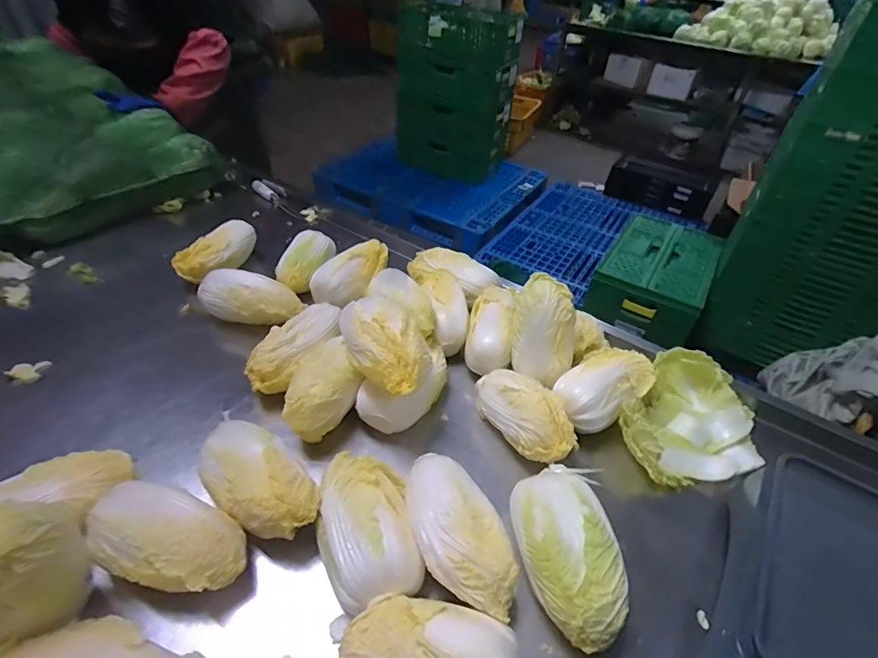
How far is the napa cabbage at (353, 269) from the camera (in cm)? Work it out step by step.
Edges: (311, 296), (388, 253)
Actual size ≈ 16.4 cm
Apparent size = √((388 - 311)² + (296 - 253)²) = 88 px
Focal length ≈ 450 px
Distance = focal length · actual size / apparent size = 450 · 16.4 / 88 = 83.9 cm
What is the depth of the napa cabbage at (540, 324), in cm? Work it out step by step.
Edges: (548, 274), (540, 383)
Actual size ≈ 17.0 cm
Apparent size = √((548 - 540)² + (383 - 274)²) = 109 px
Distance = focal length · actual size / apparent size = 450 · 17.0 / 109 = 70.2 cm
